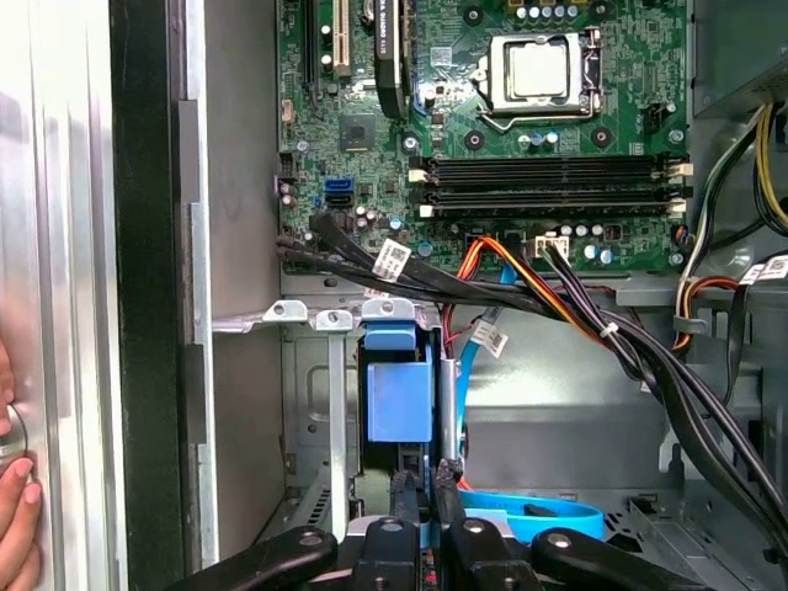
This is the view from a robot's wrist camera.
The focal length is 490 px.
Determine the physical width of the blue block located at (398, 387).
2.1 centimetres
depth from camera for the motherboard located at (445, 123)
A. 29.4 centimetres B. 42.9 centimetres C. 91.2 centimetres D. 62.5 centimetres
A. 29.4 centimetres
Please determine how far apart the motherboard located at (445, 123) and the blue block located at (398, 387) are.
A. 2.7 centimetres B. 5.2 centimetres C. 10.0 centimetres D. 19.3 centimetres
D. 19.3 centimetres
